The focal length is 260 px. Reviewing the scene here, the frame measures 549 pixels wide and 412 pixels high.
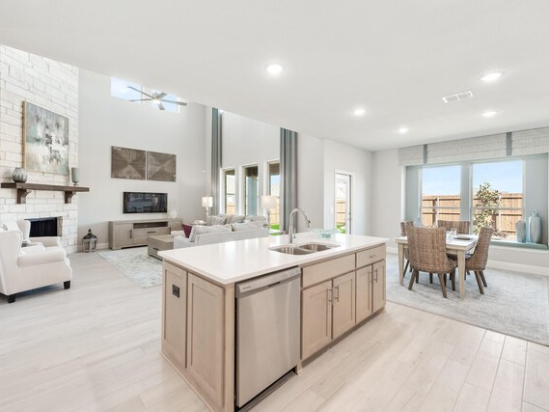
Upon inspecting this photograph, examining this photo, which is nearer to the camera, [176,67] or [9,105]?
[176,67]

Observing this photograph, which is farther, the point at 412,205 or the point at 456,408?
the point at 412,205

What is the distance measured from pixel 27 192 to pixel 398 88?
21.7ft

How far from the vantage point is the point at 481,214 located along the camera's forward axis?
5547mm

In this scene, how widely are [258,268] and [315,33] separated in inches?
73.9

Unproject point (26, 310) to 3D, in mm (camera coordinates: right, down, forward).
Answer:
(-2903, 1220, 3041)

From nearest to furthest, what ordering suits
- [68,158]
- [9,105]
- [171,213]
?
[9,105], [68,158], [171,213]

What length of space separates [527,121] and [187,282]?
18.6 ft

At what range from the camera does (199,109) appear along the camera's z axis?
8944mm

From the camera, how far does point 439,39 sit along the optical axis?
2.15 m

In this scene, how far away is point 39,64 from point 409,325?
25.5 ft

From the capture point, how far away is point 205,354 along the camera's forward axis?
1670mm

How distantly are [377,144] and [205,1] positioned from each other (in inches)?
205

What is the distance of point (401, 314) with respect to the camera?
3.05 m

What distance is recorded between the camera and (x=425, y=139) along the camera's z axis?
219 inches

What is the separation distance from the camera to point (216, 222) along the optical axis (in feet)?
23.8

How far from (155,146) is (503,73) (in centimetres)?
797

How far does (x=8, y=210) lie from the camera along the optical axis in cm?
469

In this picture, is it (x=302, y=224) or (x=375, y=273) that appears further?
(x=302, y=224)

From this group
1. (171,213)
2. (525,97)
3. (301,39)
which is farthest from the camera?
(171,213)

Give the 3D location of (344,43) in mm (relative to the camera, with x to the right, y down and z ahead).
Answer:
(596, -1376, 2235)

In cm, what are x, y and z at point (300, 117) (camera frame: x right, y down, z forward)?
(42, -144, 427)

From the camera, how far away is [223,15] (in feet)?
6.24
